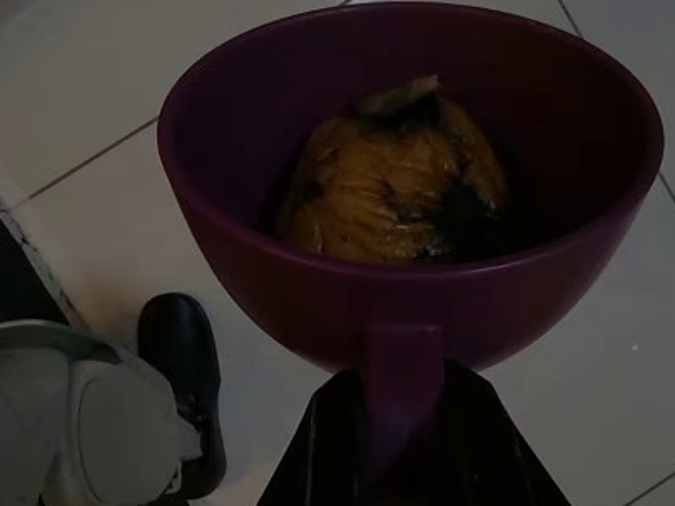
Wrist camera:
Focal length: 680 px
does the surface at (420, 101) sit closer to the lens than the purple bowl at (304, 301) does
No
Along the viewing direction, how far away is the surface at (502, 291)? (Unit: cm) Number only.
9.8
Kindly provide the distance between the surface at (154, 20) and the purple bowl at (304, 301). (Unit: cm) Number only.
58.1
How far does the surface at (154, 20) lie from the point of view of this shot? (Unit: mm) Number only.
615
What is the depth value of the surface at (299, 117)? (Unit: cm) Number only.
16.4
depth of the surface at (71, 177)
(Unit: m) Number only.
0.622
